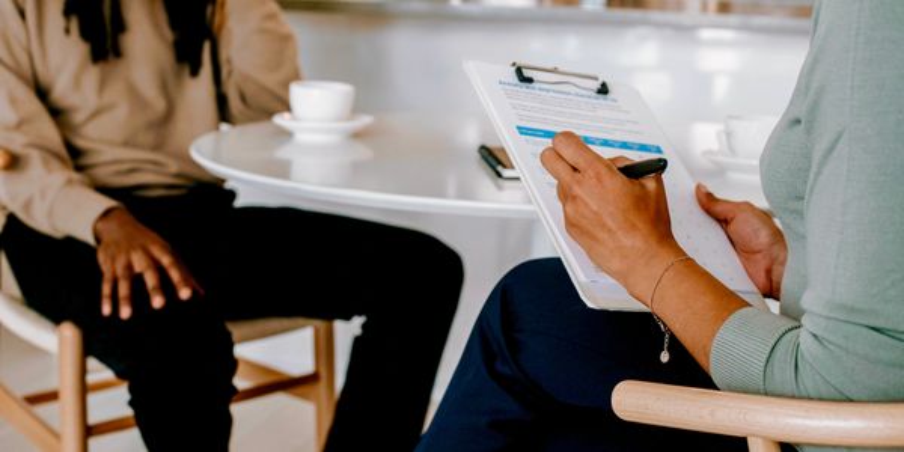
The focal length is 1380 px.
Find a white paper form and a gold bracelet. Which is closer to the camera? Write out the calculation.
White paper form: pixel (609, 140), depth ≈ 141.0 cm
Gold bracelet: pixel (656, 317), depth ≈ 123.6 cm
Depths: 123.6 < 141.0
Answer: gold bracelet
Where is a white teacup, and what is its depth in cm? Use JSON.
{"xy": [321, 100], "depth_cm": 172.4}
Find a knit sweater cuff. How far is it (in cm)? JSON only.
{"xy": [746, 348], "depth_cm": 114.7}
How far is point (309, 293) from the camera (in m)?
1.750
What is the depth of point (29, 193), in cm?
169.5
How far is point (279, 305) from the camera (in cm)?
174.8
